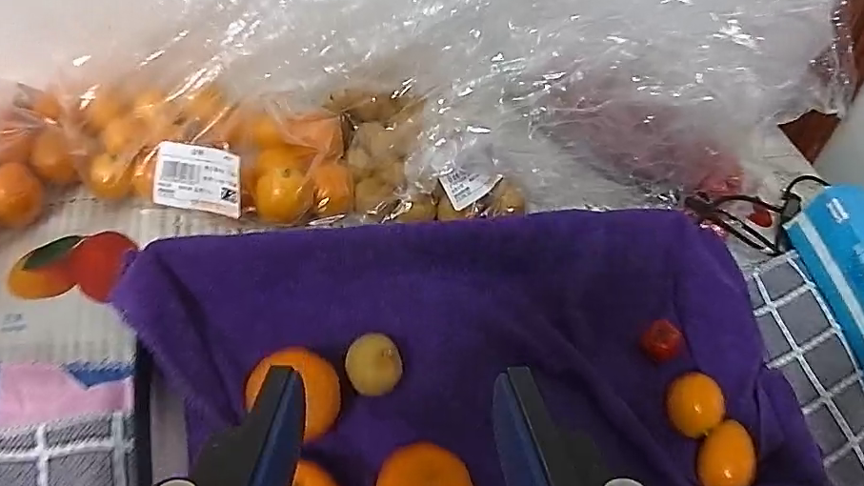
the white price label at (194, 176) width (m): 0.035
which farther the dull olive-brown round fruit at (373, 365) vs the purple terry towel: purple terry towel
